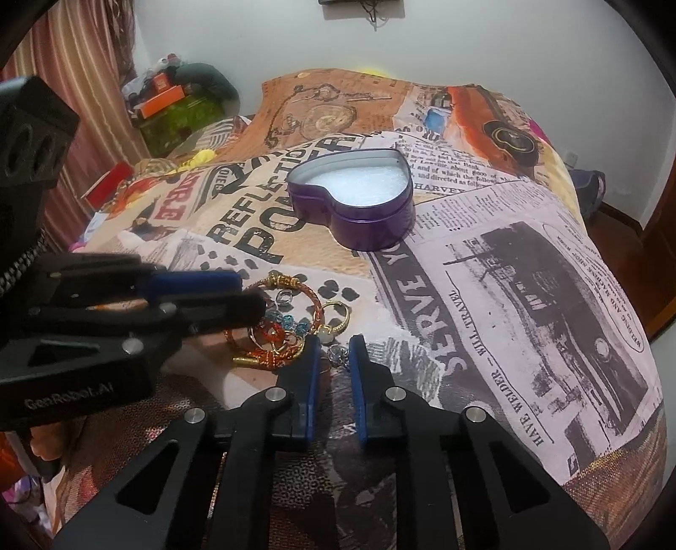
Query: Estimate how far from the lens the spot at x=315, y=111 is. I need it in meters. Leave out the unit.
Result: 0.505
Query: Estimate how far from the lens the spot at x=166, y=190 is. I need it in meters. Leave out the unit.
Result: 0.294
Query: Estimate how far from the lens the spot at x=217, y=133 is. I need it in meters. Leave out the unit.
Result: 0.900
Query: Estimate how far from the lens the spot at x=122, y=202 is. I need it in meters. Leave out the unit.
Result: 0.327
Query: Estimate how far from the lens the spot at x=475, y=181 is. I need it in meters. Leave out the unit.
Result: 0.209
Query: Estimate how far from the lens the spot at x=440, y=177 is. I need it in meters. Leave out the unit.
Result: 0.218
